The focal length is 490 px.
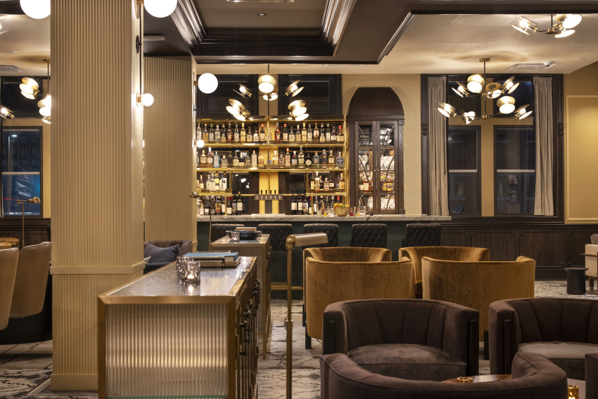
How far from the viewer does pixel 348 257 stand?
198 inches

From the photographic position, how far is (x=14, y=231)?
8.71 metres

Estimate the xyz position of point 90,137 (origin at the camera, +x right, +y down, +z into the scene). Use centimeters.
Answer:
(-147, -44, 344)

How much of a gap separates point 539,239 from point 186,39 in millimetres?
6980

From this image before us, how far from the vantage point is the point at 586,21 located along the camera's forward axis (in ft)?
20.4

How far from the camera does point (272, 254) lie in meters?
6.63

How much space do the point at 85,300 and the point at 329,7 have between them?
4.04m

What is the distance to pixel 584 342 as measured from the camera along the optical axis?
298cm

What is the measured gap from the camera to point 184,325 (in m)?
1.77

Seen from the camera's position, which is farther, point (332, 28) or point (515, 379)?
point (332, 28)

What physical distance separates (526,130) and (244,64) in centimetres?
545

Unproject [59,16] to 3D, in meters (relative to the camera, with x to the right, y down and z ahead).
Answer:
(-1.70, -1.30, 3.46)

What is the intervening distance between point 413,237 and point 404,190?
265 centimetres

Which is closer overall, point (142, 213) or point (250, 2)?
point (142, 213)

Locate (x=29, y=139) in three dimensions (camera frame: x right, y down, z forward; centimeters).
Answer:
(-495, -110, 892)

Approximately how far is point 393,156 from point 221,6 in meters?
4.54

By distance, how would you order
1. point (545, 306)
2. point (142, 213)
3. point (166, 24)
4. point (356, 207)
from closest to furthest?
point (545, 306), point (142, 213), point (166, 24), point (356, 207)

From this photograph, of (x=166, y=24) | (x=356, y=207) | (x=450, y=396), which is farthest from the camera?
(x=356, y=207)

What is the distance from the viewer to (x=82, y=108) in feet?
11.3

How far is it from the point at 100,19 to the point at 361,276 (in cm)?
271

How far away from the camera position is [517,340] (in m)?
2.87

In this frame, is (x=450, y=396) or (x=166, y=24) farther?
(x=166, y=24)

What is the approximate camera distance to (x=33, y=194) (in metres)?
8.91
